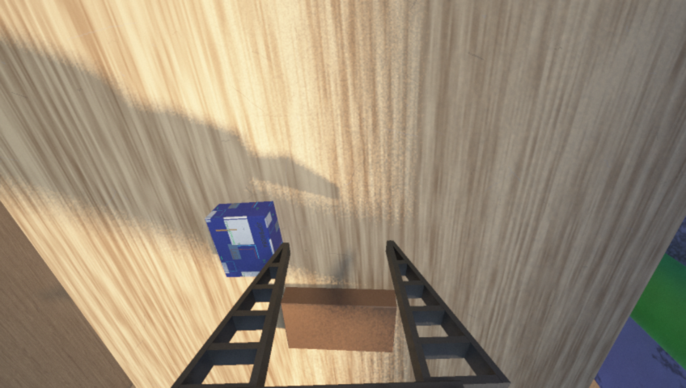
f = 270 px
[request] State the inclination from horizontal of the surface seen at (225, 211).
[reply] approx. 90°
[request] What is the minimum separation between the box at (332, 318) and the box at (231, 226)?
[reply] approx. 1.4 inches
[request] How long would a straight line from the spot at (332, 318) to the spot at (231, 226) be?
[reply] approx. 4.8 inches
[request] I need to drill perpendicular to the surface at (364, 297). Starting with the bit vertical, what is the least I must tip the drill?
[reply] approx. 90°
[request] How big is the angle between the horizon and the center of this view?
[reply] approx. 63°
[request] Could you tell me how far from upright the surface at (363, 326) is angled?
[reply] approx. 90°
